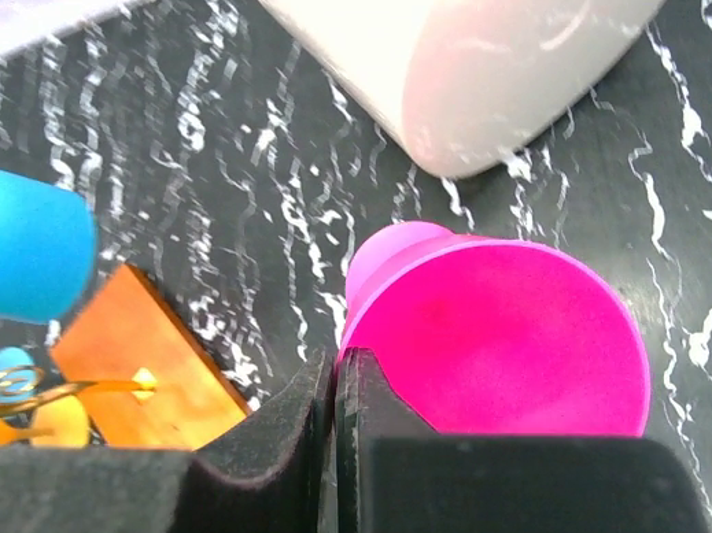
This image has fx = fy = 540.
**Question:** From the camera's point of view, is point (x=586, y=229) or point (x=243, y=82) farther away?
**Answer:** Point (x=243, y=82)

**Question:** If you measured straight from point (x=163, y=303) to point (x=242, y=30) with a ruler, what would you get (cm)?
**Answer:** 28.4 cm

**Question:** what depth is point (x=242, y=30) at
Measure in cm.
**Answer:** 55.6 cm

**Question:** Roughly how far is point (x=505, y=204) from point (x=48, y=48) in the actual scene (cm)?
**Answer:** 57.2 cm

**Question:** Find the real distance, not the image one, between point (x=243, y=82) and point (x=586, y=229). Measure in cm.
**Answer:** 35.0 cm

**Question:** How much distance separates the camera from point (x=505, y=204) (cm)?
**Answer:** 42.3 cm

**Question:** Where along the depth axis is point (x=6, y=343), counting from the camera (cm)?
**Answer:** 57.8 cm

**Question:** How do point (x=163, y=303) and point (x=48, y=48) compare, which is closer to the camera?
**Answer:** Point (x=163, y=303)

